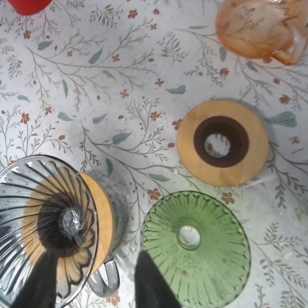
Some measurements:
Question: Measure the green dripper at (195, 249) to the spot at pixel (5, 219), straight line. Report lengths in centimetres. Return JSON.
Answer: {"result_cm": 22}

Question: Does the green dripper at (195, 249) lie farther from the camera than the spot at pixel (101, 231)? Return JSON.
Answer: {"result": true}

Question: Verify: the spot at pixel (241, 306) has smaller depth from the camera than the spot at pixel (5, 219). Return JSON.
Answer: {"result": false}

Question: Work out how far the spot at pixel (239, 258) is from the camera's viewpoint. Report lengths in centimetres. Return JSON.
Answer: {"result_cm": 25}

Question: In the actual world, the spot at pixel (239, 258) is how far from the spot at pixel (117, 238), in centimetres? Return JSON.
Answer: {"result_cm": 15}

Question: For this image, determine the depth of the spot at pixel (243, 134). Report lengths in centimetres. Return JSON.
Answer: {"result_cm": 31}

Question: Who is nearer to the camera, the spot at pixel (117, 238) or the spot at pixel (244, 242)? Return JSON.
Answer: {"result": "spot at pixel (244, 242)"}

